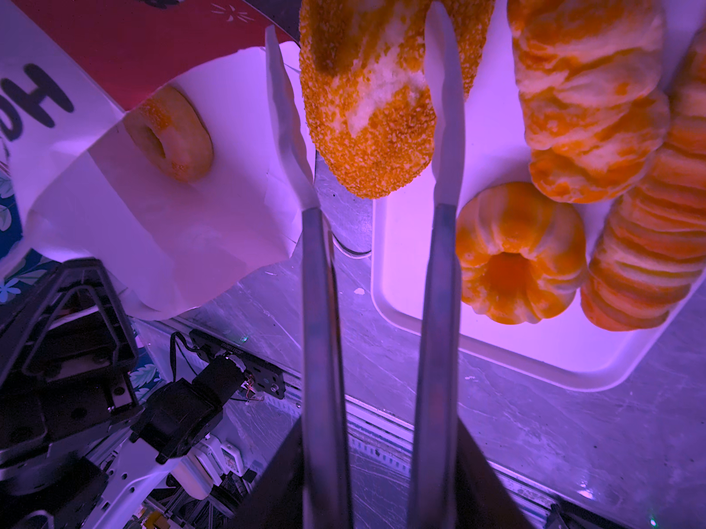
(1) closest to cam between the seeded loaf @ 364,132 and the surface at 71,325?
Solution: seeded loaf @ 364,132
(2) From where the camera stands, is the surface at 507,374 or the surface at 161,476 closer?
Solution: surface at 507,374
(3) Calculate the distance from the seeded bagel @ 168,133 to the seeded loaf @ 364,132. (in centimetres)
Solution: 22.3
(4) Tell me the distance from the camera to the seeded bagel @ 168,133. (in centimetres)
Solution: 28.8
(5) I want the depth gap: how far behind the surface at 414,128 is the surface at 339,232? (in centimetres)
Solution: 14.6
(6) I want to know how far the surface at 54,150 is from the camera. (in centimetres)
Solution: 12.0
